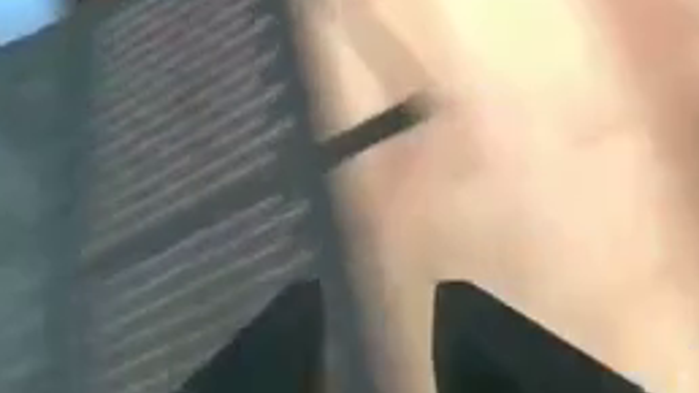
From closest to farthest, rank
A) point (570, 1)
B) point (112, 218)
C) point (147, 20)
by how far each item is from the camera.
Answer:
point (112, 218) < point (147, 20) < point (570, 1)

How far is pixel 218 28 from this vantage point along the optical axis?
1.025 feet

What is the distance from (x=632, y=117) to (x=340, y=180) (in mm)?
188

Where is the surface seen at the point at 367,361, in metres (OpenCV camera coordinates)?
(0.004, 0.041, 0.219)

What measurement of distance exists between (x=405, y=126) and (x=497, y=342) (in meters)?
0.367

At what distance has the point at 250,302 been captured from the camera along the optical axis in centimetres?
24.6

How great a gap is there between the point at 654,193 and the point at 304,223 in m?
0.184

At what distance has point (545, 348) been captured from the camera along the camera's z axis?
0.087 m

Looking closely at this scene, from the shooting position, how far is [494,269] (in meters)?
0.390

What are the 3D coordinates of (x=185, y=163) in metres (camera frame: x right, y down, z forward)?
(-0.054, -0.011, 0.286)

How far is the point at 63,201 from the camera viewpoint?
12.15 inches

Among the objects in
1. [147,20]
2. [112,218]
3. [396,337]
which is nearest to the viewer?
[112,218]

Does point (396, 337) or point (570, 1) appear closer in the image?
point (396, 337)

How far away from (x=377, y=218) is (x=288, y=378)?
0.356m

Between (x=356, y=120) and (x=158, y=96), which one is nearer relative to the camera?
(x=158, y=96)

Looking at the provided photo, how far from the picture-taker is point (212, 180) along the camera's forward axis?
0.276m

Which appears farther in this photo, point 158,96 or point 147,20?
point 147,20

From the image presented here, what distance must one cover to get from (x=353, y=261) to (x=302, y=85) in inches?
2.68

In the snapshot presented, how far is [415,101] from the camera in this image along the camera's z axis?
456 mm

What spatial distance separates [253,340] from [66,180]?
0.246 metres

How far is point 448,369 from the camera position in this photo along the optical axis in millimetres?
99

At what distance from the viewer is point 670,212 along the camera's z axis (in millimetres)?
364

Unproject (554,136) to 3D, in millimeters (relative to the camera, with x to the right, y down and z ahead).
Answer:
(93, -27, 406)
